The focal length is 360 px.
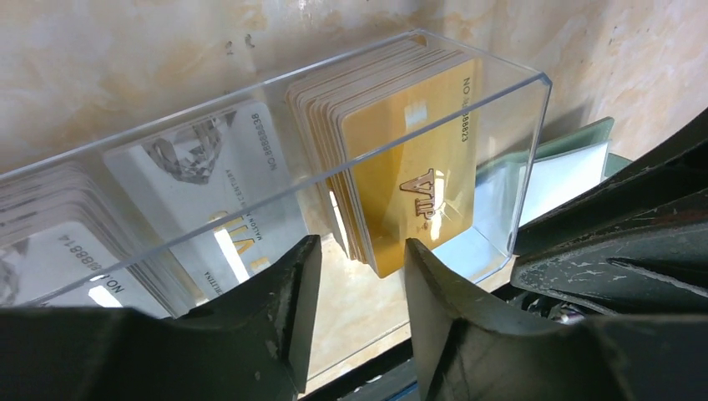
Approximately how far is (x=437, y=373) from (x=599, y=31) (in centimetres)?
21.8

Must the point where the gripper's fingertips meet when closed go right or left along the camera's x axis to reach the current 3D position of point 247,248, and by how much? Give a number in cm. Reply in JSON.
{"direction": "left", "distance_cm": 5.0}

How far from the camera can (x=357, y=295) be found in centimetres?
23.9

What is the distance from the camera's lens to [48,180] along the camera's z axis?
105 mm

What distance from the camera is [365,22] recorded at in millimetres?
135

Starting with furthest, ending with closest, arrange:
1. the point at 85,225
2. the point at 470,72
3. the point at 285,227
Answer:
the point at 285,227, the point at 470,72, the point at 85,225

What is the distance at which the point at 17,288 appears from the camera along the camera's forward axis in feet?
0.309

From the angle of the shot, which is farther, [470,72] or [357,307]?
[357,307]

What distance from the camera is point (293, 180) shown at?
0.524ft

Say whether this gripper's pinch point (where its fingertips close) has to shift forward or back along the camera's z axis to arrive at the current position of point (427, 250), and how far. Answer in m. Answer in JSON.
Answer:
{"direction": "back", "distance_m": 0.025}

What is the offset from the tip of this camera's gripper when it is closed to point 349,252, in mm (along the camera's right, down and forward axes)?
(-5, 4, 13)

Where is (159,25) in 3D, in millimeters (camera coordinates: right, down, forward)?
(-59, -52, 106)

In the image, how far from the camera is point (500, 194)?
9.31 inches

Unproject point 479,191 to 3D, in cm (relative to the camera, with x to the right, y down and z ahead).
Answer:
(7.4, -0.5, 22.1)

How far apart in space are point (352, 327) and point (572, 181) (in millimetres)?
180

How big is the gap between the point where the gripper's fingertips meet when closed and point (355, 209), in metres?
0.024

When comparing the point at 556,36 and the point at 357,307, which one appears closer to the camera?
the point at 556,36

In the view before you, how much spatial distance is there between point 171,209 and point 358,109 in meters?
0.078

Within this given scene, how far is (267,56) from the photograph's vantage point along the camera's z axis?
0.411 feet

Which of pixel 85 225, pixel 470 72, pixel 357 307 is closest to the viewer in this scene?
pixel 85 225

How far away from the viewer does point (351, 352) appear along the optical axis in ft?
0.920

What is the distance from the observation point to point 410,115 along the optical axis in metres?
0.118

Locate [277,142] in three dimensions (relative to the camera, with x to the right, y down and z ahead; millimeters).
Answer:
(-31, -22, 136)

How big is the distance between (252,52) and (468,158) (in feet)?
0.295

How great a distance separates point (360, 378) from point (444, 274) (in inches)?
10.20

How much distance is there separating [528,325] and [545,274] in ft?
0.282

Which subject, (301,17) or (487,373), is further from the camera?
(301,17)
